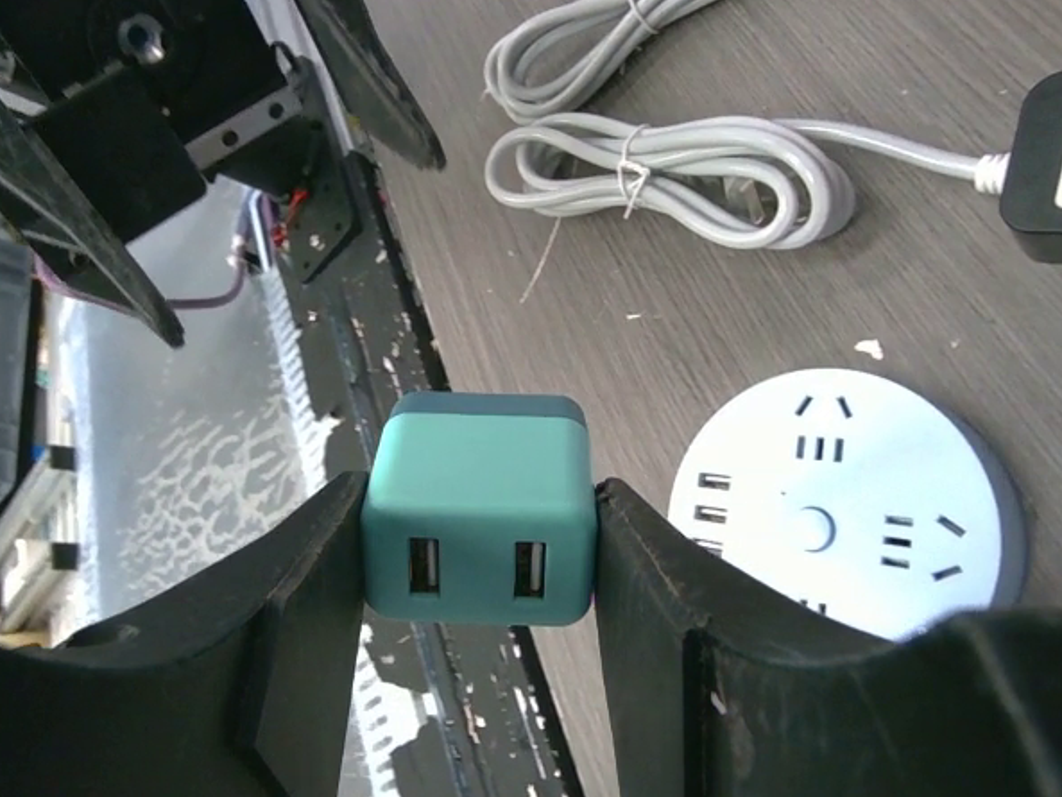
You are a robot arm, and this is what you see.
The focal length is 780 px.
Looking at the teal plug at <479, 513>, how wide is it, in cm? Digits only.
3.8
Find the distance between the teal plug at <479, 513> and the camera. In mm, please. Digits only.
125
